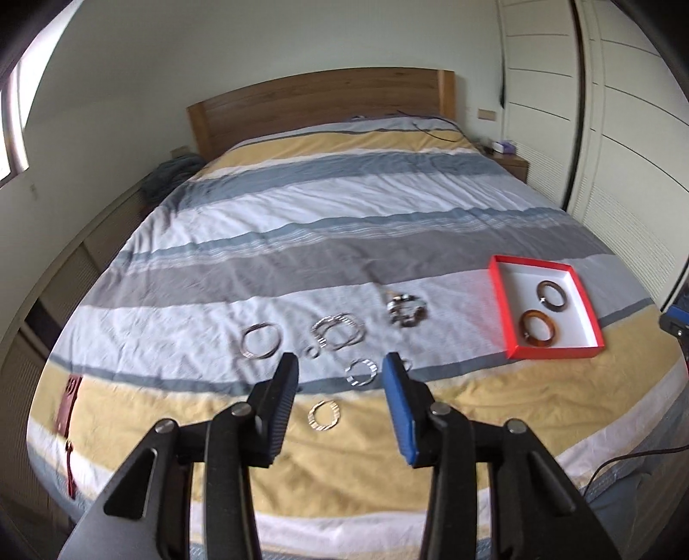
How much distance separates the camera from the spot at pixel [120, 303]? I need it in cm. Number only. 51.2
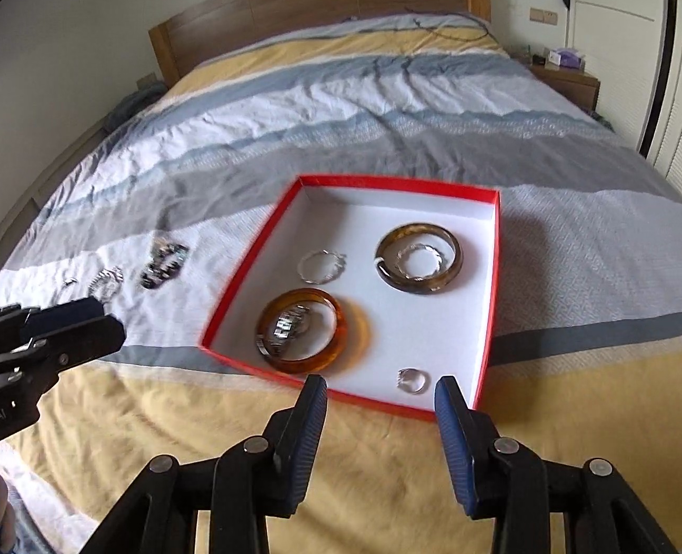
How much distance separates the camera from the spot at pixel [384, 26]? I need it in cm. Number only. 106.5
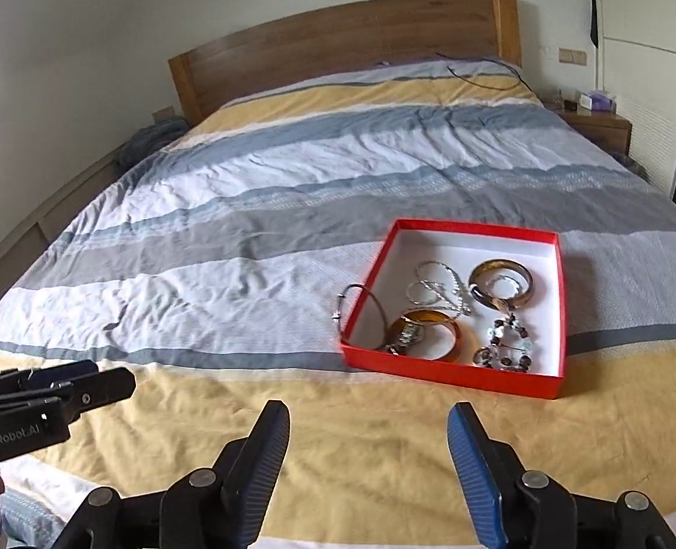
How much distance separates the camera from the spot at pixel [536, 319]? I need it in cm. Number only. 33.3
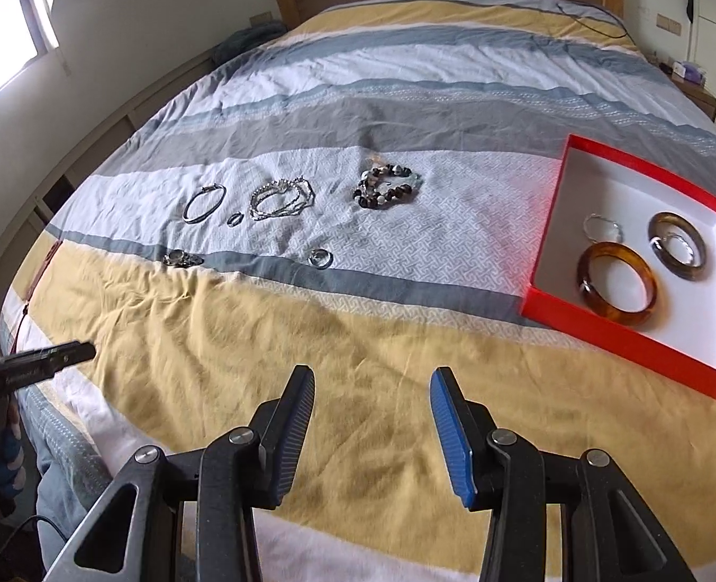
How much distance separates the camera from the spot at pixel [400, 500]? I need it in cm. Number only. 16.1
